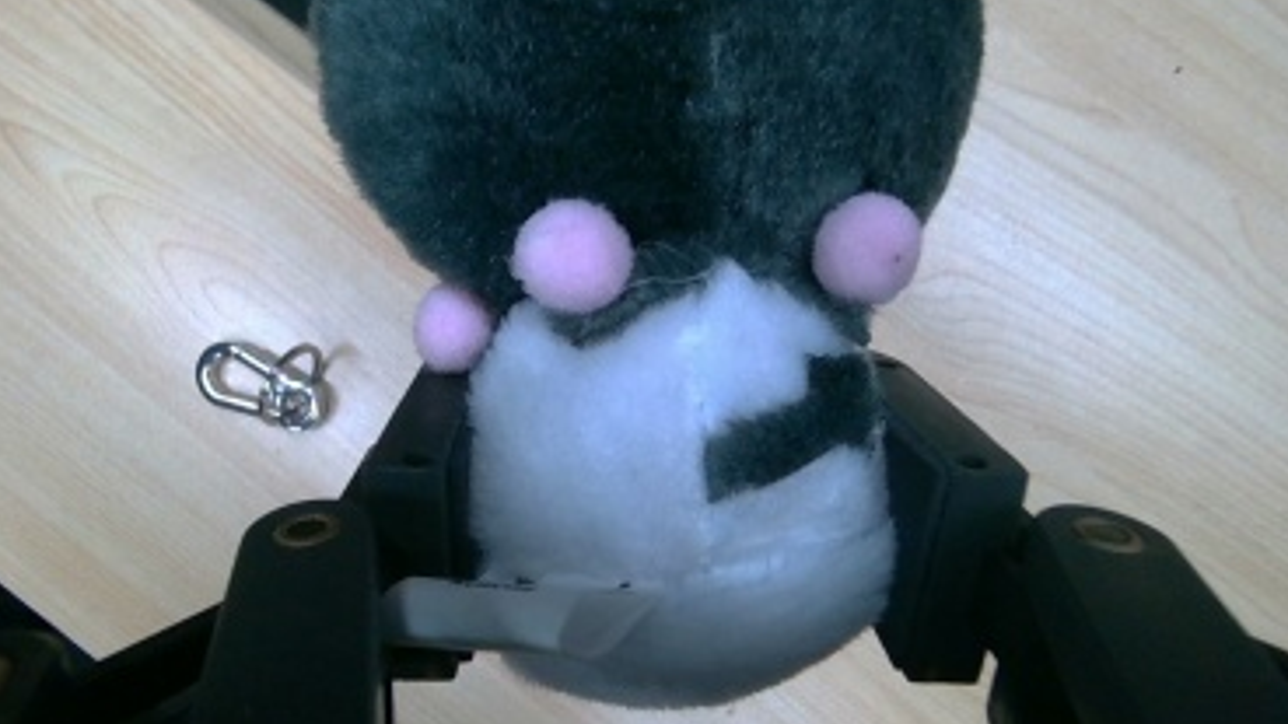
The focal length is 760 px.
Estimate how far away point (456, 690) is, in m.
0.267
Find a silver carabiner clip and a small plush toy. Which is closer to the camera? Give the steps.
Silver carabiner clip: pixel (288, 400), depth ~ 26.5 cm
Small plush toy: pixel (638, 162), depth ~ 7.1 cm
Compare the depths: 7.1 < 26.5
Answer: small plush toy
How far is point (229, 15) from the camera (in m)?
0.266
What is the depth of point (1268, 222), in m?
0.241
